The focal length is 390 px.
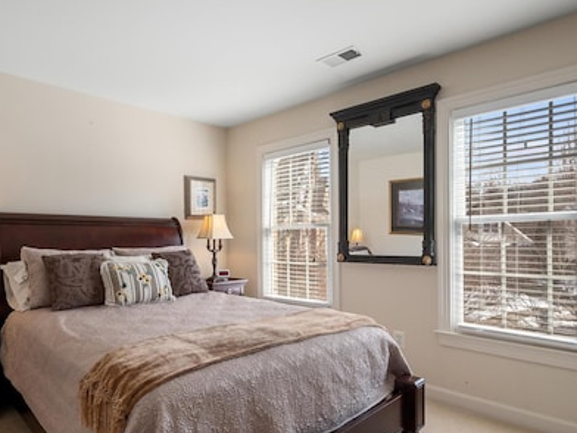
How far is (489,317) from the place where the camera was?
9.86 ft

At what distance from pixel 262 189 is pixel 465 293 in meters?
2.22

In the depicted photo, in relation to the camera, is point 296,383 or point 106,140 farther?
point 106,140

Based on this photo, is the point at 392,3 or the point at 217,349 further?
the point at 392,3

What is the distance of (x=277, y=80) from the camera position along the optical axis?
3465 millimetres

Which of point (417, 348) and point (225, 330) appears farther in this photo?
point (417, 348)

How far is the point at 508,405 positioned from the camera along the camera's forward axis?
2853 mm

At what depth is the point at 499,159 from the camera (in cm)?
299

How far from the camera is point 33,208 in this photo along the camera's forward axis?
3.00 meters

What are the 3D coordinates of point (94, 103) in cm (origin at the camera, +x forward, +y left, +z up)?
(348, 186, 107)

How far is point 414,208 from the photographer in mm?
3300

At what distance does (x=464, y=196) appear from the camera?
10.3ft

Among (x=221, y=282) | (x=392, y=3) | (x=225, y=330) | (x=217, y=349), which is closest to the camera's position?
(x=217, y=349)

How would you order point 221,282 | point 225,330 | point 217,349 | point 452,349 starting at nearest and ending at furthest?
1. point 217,349
2. point 225,330
3. point 452,349
4. point 221,282

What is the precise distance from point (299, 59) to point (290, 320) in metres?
2.00

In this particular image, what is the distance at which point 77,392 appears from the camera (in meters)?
1.51

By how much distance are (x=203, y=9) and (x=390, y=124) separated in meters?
1.82

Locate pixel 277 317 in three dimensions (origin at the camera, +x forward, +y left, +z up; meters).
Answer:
(2.32, 0.09, -0.60)

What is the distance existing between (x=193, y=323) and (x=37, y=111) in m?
2.39

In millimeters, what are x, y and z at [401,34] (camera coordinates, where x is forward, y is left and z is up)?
(2826, -726, 1227)

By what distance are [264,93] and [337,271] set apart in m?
1.83

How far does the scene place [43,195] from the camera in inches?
121

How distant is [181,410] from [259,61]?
102 inches
